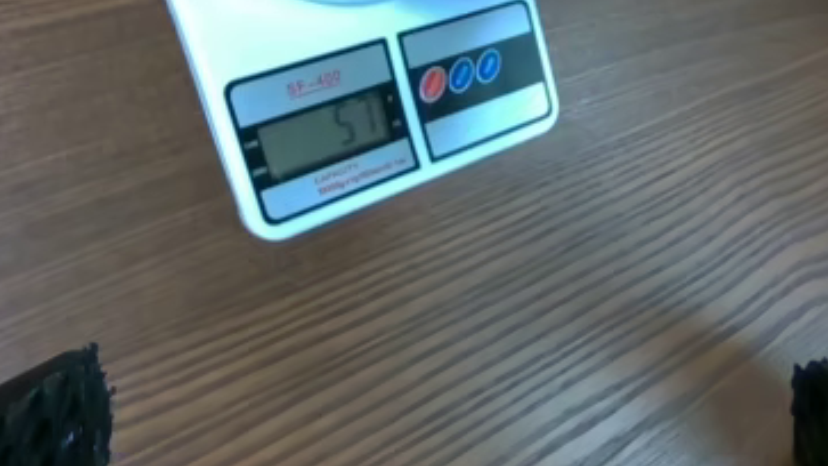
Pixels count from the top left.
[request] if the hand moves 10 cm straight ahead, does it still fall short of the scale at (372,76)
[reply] yes
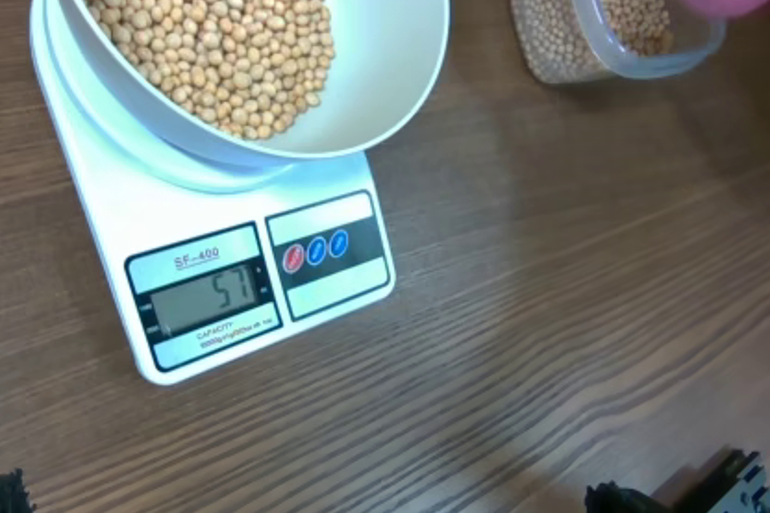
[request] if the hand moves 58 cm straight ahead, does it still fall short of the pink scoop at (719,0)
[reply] no
